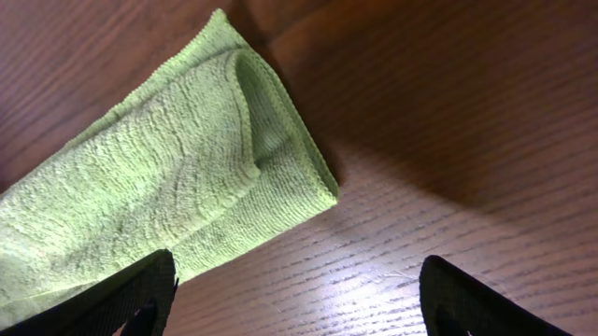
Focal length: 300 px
Q: What's the range from the camera to the spot at (227, 19)?
(A) 9.1 inches (B) 5.8 inches (C) 14.3 inches (D) 22.4 inches
A: (B)
Q: What's the range from the camera to the spot at (228, 168)?
(A) 24.6 inches (B) 5.4 inches (C) 11.5 inches
A: (B)
Q: What's the range from the camera to the spot at (239, 279)?
(A) 4.2 inches (B) 10.1 inches (C) 6.5 inches (D) 2.7 inches
A: (C)
Q: What's the range from the camera to the spot at (568, 39)?
(A) 4.1 inches (B) 15.1 inches (C) 2.2 inches (D) 7.9 inches
A: (A)
Q: What's the range from the camera to the spot at (188, 189)?
(A) 5.7 inches (B) 45.4 inches (C) 22.7 inches (D) 11.4 inches
A: (A)
Q: What's the range from the camera to the spot at (551, 315)?
(A) 4.6 inches (B) 2.2 inches
A: (A)
